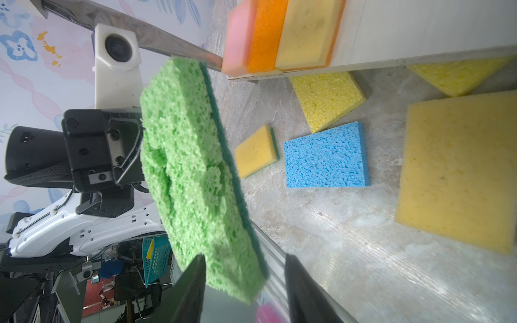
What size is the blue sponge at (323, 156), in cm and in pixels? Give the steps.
Physical size ~ 12.1 cm
Edge pixels: (285, 159), (365, 153)
Apparent size = sqrt((365 - 285)**2 + (159 - 153)**2) = 80 px
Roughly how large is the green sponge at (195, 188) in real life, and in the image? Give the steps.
Physical size ~ 11.5 cm
Edge pixels: (160, 72), (227, 293)
Apparent size = sqrt((227 - 160)**2 + (293 - 72)**2) = 231 px
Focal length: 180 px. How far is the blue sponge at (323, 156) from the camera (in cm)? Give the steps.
Depth = focal length * physical size / apparent size = 180 * 12.1 / 80 = 27.2 cm
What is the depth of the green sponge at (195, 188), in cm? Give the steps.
Depth = focal length * physical size / apparent size = 180 * 11.5 / 231 = 9.0 cm
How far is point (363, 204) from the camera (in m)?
0.233
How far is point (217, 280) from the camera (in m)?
0.102
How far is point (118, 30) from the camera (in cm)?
17.6
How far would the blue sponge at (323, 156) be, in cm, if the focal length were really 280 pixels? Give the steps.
Depth = focal length * physical size / apparent size = 280 * 12.1 / 80 = 42.4 cm
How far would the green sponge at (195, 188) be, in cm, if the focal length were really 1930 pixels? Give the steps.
Depth = focal length * physical size / apparent size = 1930 * 11.5 / 231 = 96.1 cm
